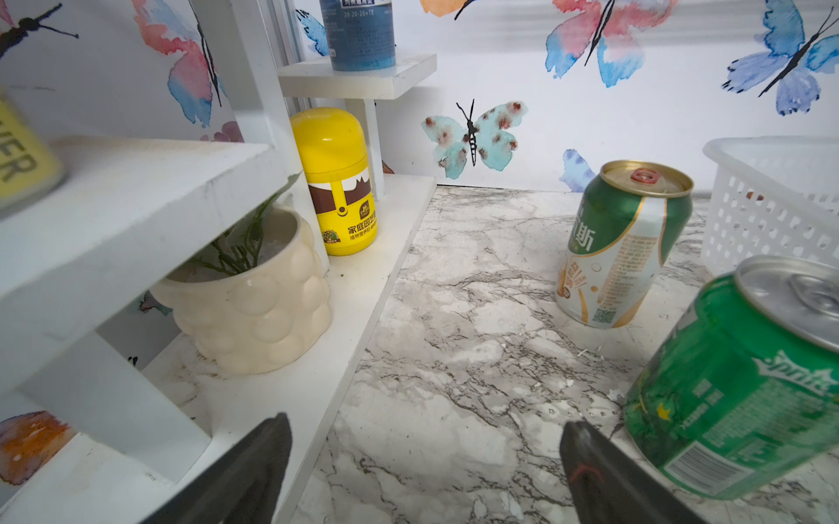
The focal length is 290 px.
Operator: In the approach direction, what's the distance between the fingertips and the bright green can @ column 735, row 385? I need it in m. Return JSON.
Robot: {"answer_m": 0.025}
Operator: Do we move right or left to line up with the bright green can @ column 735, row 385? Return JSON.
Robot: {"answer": "right"}
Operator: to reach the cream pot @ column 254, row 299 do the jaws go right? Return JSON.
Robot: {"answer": false}
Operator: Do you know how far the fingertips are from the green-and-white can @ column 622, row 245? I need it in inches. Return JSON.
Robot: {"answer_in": 7.0}
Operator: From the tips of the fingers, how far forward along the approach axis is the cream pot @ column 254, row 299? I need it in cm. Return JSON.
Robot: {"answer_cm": 8.3}
